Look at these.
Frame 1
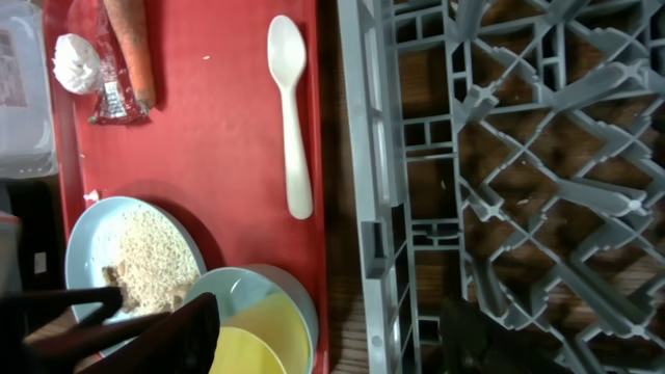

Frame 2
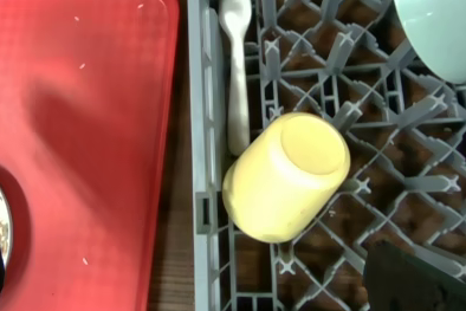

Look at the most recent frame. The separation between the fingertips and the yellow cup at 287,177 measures 156 mm.
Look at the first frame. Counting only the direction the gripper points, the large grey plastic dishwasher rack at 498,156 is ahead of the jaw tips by 145 mm.
